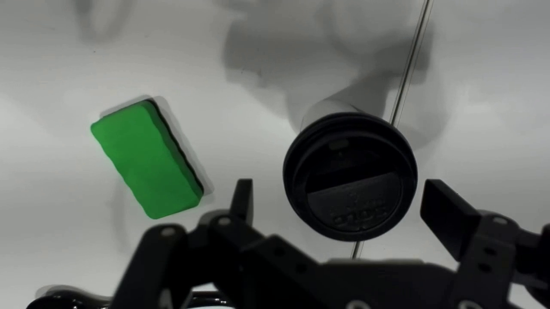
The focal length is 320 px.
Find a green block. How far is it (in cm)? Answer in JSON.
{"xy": [148, 160], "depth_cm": 27.3}
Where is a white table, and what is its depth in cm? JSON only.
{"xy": [240, 141], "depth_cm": 28.5}
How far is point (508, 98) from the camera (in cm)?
26.3
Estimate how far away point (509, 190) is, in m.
0.30
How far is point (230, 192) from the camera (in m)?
0.31
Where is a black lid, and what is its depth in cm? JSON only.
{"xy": [349, 202], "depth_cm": 17.9}
